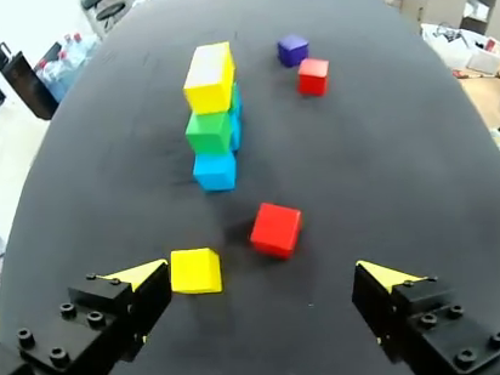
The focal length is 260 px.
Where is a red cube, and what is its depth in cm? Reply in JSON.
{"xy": [277, 223], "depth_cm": 18.3}
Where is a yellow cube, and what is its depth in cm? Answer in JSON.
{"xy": [195, 274], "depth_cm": 16.8}
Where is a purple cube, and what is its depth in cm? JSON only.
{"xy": [293, 47], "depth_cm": 29.7}
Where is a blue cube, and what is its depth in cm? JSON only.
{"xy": [215, 171], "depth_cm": 21.1}
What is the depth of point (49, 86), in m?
1.331
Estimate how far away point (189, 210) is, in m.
0.227
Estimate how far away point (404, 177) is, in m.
0.219
